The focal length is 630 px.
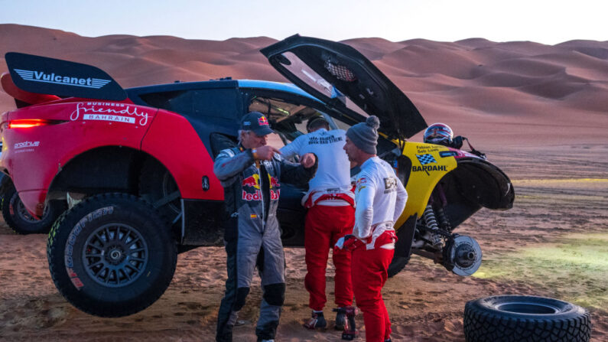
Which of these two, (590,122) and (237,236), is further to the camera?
(590,122)

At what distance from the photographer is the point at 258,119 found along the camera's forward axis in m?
4.32

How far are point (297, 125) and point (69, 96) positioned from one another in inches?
81.2

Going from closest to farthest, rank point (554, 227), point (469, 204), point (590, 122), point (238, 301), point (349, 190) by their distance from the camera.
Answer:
1. point (238, 301)
2. point (349, 190)
3. point (469, 204)
4. point (554, 227)
5. point (590, 122)

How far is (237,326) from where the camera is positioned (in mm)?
4973

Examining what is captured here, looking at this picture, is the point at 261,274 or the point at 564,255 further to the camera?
the point at 564,255

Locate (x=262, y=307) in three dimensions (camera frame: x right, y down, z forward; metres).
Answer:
(-0.29, 0.95, 4.35)

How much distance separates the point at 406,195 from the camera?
180 inches

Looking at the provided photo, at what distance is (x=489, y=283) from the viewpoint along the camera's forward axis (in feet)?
20.9

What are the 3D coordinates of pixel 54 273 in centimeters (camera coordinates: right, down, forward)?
(-182, 75, 461)

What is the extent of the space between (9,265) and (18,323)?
2.43 m

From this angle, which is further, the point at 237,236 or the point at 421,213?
the point at 421,213

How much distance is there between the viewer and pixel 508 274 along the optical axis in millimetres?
6777

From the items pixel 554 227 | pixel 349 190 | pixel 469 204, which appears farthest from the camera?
pixel 554 227

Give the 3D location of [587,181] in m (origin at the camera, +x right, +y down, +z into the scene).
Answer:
(7.14, 0.27, 15.84)

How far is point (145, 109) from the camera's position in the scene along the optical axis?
16.2 feet

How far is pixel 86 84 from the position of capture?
4.93m

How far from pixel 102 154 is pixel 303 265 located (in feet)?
9.73

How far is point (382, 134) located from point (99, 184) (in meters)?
2.48

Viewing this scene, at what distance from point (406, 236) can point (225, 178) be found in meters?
2.01

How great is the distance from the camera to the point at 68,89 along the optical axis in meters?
4.85

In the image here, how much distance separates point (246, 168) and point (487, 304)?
203 cm

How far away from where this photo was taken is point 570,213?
435 inches
